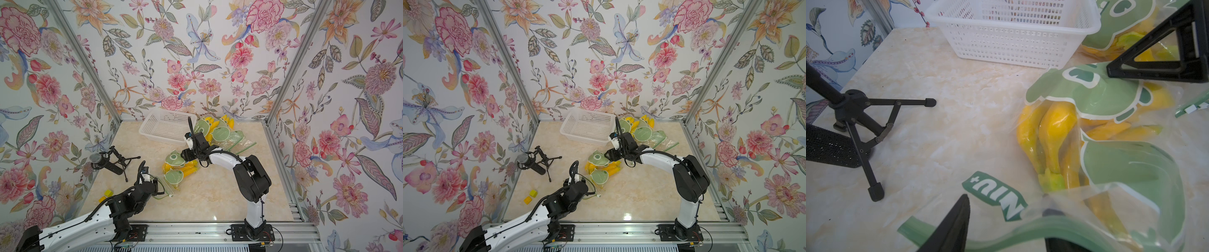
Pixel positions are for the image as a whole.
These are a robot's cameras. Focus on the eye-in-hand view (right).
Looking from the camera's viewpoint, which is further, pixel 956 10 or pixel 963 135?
pixel 956 10

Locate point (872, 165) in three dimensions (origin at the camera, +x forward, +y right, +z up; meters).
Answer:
(0.228, -0.215, -0.066)

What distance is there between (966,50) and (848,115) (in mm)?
245

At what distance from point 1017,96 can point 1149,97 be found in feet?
0.662

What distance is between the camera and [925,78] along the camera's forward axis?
1.114 ft

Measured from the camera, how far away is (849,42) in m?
0.396

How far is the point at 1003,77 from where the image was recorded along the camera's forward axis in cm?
33.7

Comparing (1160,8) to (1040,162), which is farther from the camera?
(1160,8)

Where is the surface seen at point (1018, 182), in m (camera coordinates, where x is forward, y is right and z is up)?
(0.210, 0.019, -0.084)

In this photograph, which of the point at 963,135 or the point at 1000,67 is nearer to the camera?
the point at 963,135

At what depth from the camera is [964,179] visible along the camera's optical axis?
215mm

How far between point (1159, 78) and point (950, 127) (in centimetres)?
28.7

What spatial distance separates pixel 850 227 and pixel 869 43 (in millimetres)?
513

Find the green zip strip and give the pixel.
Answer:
[1024,231]

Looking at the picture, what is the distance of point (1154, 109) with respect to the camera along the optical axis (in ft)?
0.530

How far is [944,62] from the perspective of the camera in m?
0.372

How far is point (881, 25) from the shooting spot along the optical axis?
488mm

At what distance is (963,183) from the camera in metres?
0.211
